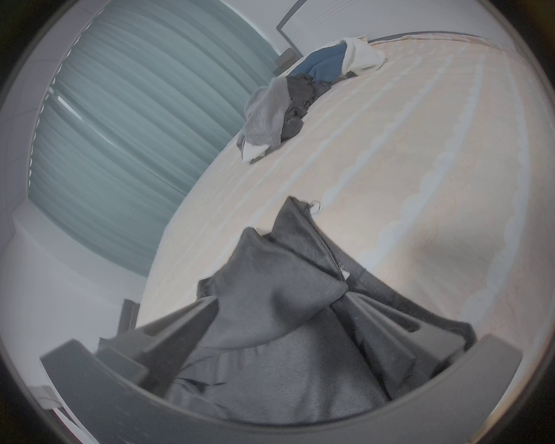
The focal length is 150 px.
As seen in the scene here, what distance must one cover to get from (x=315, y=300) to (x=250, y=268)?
7.7cm

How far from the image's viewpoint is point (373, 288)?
8.5 centimetres

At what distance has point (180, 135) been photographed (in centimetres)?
113.3

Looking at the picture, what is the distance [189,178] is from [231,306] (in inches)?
63.53

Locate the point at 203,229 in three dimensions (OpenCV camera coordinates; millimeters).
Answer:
(-187, 20, 361)

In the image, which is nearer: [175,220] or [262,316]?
[262,316]

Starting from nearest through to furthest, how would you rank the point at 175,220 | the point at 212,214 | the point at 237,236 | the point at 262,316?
the point at 262,316, the point at 237,236, the point at 212,214, the point at 175,220

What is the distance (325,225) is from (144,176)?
71.68 inches

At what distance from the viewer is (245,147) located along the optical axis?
34.4 cm

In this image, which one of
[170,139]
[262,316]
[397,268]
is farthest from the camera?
[170,139]

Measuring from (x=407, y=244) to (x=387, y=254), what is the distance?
0.016m

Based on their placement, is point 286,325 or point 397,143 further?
point 397,143

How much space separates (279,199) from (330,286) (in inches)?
5.44

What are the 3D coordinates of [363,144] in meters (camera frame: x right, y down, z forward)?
(0.104, -0.093, 0.151)

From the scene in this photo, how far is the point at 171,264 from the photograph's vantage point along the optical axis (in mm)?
449

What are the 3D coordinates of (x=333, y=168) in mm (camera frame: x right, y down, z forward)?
(68, -64, 167)

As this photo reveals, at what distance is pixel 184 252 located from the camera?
15.48 inches

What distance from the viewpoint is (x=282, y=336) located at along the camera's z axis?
0.099 meters

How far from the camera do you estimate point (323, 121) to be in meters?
0.240

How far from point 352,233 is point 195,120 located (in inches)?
62.86

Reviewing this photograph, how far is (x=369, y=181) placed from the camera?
12.6 cm

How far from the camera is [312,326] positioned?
0.090 m

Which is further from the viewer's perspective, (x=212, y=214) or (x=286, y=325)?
(x=212, y=214)
